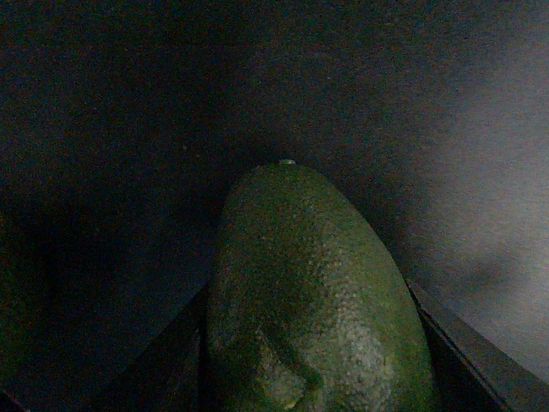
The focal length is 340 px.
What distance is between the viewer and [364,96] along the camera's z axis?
0.353ft

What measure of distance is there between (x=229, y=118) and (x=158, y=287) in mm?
74

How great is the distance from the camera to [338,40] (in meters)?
0.106

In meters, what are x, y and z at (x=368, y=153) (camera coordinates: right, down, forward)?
(0.030, -0.018, 0.110)

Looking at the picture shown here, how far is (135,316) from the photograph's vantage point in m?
0.145

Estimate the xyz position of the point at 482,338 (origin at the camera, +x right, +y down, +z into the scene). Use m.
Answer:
(0.043, 0.027, 0.070)

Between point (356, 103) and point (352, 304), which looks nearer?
point (352, 304)

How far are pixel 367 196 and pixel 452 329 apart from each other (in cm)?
5.1

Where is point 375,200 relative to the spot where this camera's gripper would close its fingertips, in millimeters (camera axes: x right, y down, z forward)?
(25, -26, 12)

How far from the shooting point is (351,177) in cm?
11.3

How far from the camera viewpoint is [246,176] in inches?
3.58

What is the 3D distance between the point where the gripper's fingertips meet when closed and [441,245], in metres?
0.048

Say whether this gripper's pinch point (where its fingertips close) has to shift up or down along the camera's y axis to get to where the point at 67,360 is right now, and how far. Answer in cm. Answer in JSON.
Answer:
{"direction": "down", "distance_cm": 4.8}

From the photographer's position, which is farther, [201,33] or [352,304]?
[201,33]

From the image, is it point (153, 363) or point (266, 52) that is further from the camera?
point (266, 52)

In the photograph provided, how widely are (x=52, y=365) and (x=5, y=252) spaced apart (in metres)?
0.070

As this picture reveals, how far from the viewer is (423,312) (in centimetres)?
7.8

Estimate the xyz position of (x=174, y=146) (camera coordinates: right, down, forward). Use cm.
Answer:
(-3.7, -2.3, 12.6)

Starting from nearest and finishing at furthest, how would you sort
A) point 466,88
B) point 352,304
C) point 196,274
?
point 352,304 < point 466,88 < point 196,274

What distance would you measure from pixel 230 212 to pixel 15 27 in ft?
0.409

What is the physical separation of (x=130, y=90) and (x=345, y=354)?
0.380ft

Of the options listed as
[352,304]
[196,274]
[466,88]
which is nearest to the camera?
[352,304]

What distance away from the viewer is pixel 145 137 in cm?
12.8

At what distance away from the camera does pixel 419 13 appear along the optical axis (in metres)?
0.100

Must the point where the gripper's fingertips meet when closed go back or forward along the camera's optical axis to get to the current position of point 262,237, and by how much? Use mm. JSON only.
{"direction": "back", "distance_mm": 31}

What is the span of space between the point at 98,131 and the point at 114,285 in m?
0.063

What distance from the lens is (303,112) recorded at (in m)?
0.113
